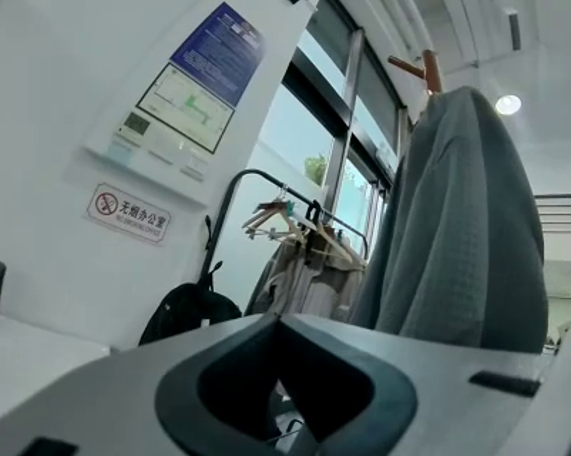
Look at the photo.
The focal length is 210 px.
Q1. camera-to-spot at pixel [312, 118] minus camera-to-spot at pixel [274, 134]? Reply in plain English.
A1. The front-to-back separation from the spot at pixel [274, 134] back to the spot at pixel [312, 118] is 0.29 m.

Q2. How far is the spot at pixel [221, 204] to the spot at pixel [274, 134]? Reply in plain English.
A2. The straight-line distance between the spot at pixel [221, 204] and the spot at pixel [274, 134] is 0.83 m.

Q3. What's the distance from my viewpoint to the spot at pixel [420, 59]? Reply in plain English.
A3. The camera is separated from the spot at pixel [420, 59] by 2.54 m.

Q4. The spot at pixel [390, 80] closer than 5 m to the lens? Yes or no?
A4. Yes.

Q5. What is the depth value of the spot at pixel [221, 204]? Reply in plain English.
A5. The spot at pixel [221, 204] has a depth from the camera of 0.74 m.

Q6. Guess how far the spot at pixel [359, 214] is from the lens. Reply in plain English.
A6. The photo places the spot at pixel [359, 214] at a depth of 2.16 m.

Q7. Where along the depth axis is the spot at pixel [385, 79], counting from the camera? Reply in plain English.
A7. Relative to the camera, the spot at pixel [385, 79] sits at a depth of 2.89 m.

